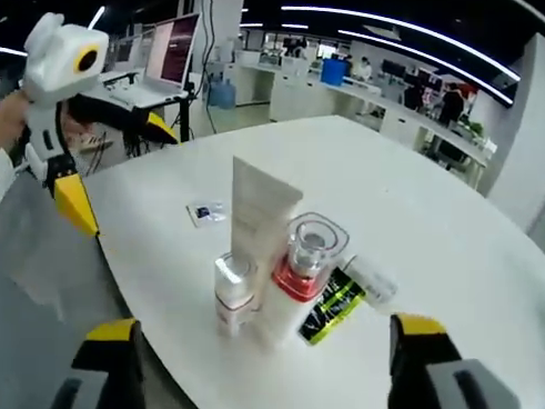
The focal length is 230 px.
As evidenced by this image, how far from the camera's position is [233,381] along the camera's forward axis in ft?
0.610

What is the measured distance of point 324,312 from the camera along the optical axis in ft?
0.877

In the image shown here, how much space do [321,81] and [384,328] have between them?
9.035 ft

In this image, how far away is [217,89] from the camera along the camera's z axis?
3.228 meters

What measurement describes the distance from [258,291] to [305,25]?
232.77 inches

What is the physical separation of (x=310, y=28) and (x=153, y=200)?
5733mm

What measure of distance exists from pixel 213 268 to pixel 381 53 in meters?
5.559

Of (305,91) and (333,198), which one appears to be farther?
(305,91)

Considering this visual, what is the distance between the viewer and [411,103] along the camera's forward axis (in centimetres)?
318.1

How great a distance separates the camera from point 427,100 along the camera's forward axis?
3.210 m

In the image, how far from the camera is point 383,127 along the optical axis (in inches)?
80.58

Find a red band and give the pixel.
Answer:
(298, 282)

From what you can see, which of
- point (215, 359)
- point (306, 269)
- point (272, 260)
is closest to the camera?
point (306, 269)

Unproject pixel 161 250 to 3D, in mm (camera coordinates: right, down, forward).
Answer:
(-162, 66, 309)

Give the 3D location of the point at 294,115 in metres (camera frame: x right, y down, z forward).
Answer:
(0.279, -1.116, 2.755)

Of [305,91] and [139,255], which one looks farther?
[305,91]

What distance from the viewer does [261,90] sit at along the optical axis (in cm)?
355.4

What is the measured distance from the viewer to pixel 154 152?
541mm
